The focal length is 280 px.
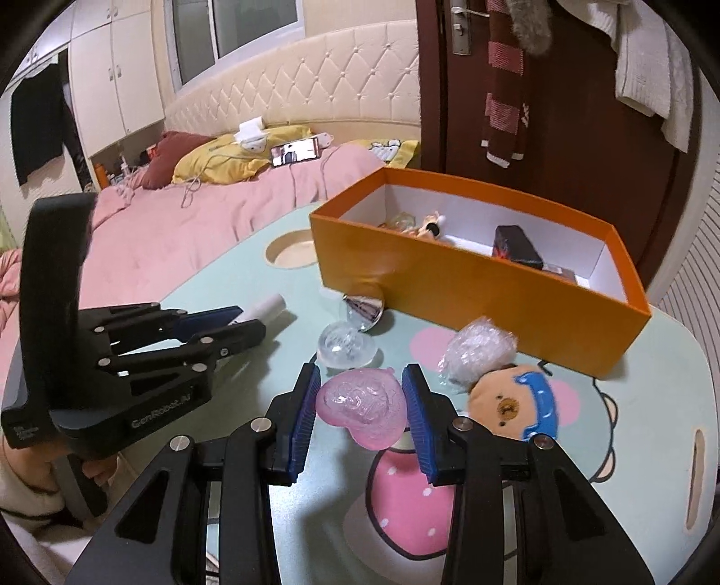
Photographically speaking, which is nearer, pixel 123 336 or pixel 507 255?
pixel 123 336

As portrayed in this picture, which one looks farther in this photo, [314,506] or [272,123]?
[272,123]

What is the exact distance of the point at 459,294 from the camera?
16.0 centimetres

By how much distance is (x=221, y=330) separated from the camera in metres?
0.14

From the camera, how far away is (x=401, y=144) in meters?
0.69

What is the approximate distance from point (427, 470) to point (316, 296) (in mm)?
172

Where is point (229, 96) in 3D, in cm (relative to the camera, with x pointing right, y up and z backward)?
(-59.5, 94.9, -91.5)

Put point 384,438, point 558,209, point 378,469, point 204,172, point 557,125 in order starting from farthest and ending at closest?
point 204,172 → point 557,125 → point 558,209 → point 378,469 → point 384,438

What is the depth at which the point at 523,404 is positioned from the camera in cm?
10.8

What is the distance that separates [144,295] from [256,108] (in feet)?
3.15

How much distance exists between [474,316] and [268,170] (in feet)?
2.60

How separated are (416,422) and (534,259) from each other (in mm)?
159

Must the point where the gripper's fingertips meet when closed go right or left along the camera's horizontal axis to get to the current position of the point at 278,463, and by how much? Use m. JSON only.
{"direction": "left", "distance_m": 0.022}

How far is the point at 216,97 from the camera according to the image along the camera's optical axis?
95.4cm

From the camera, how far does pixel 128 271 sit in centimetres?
45.5

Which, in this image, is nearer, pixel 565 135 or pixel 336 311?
pixel 336 311

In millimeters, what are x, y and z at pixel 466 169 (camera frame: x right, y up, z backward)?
(306, 369, -670)

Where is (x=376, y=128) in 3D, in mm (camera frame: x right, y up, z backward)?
(57, 527, -728)

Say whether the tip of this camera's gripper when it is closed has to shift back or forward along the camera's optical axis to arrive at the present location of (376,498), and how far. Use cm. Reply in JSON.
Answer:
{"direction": "back", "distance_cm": 1.9}

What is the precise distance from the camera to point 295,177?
64.4 cm

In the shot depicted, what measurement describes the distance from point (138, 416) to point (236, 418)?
8.2 cm

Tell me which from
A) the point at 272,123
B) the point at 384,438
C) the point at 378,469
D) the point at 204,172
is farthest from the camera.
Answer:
the point at 272,123

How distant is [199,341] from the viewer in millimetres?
124

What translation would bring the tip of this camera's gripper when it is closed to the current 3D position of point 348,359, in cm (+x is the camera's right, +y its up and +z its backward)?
(-0.7, 0.0, -3.7)

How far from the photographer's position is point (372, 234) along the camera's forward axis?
165 millimetres

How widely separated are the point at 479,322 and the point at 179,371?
0.16 m

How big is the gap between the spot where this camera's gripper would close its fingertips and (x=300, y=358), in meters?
0.06
